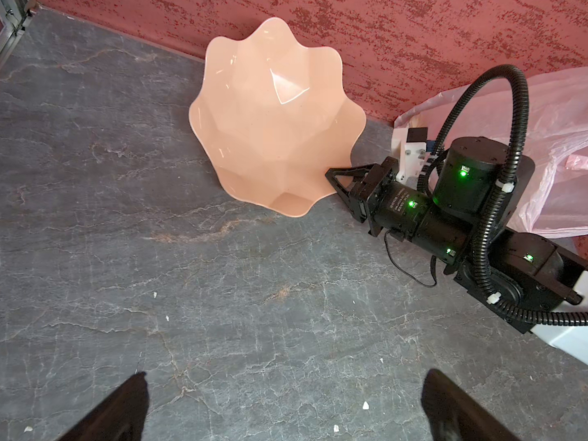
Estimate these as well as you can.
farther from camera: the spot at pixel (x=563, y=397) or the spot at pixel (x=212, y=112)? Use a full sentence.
Between the spot at pixel (x=563, y=397) and the spot at pixel (x=212, y=112), the more distant from the lens is the spot at pixel (x=563, y=397).
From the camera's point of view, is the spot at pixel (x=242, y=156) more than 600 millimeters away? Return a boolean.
False
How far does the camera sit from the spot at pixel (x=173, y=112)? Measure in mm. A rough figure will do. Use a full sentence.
The spot at pixel (x=173, y=112) has a depth from the camera of 415 millimeters.
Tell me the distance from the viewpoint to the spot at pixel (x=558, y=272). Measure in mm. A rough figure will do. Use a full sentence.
The spot at pixel (x=558, y=272) sits 257 millimeters from the camera.
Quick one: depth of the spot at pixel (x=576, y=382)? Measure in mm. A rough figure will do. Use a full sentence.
The camera is separated from the spot at pixel (x=576, y=382) by 499 millimeters.
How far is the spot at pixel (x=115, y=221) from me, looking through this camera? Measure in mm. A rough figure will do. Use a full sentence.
The spot at pixel (x=115, y=221) sits 327 millimeters from the camera.
